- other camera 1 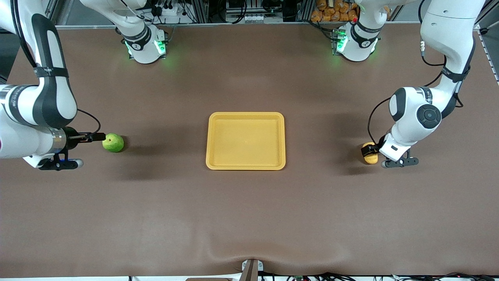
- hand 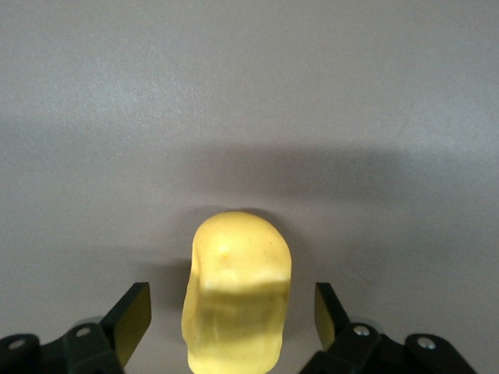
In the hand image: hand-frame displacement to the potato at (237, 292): Right by 0.3 centimeters, up by 1.7 centimeters, back by 2.3 centimeters.
